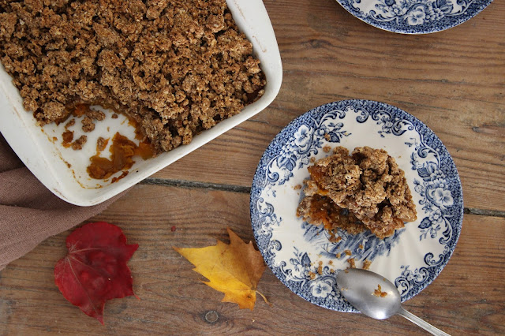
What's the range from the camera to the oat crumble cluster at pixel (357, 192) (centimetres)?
47.7cm

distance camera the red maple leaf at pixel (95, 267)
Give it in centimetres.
51.2cm

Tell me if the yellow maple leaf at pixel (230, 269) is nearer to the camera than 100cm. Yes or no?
yes

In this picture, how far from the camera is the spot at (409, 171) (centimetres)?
50.2cm

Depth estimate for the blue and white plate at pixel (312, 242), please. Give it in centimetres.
50.5cm

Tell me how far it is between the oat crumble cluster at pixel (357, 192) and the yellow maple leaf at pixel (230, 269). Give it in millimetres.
133mm

